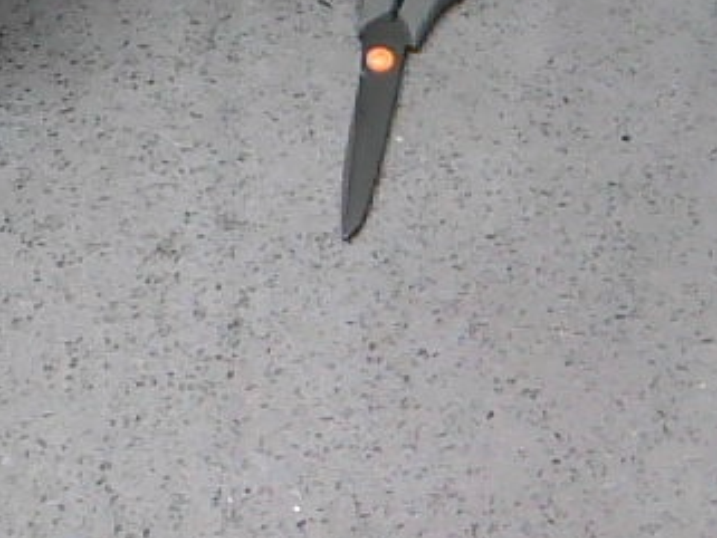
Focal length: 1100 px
**Question:** What distance separates the point at (479, 260) from the camera? [inches] Format: JSON
**Answer:** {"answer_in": 14.0}

**Question:** Which is the more distant of the point at (617, 56) and the point at (534, 277)? Format: JSON
**Answer:** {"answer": "point at (617, 56)"}

**Question:** I need to know which of the point at (653, 353) and the point at (501, 132) is farther from the camera. Format: JSON
**Answer:** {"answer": "point at (501, 132)"}

**Question:** Give an estimate of the distance between the point at (534, 277) and the point at (128, 173). [inches] Format: JSON
**Answer:** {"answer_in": 5.4}

**Question:** How far off is the point at (289, 266) from whoever took this picture? [inches] Format: JSON
**Answer:** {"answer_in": 13.7}

